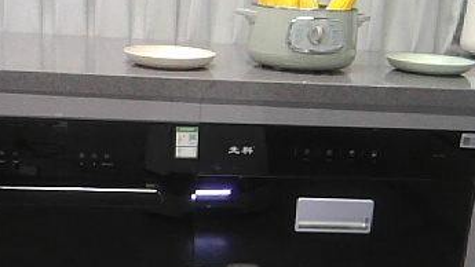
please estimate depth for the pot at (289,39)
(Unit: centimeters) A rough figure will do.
141cm

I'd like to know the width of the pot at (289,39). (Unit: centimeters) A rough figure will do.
13cm

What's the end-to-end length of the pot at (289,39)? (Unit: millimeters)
228mm

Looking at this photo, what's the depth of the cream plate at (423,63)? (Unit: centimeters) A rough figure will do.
151cm

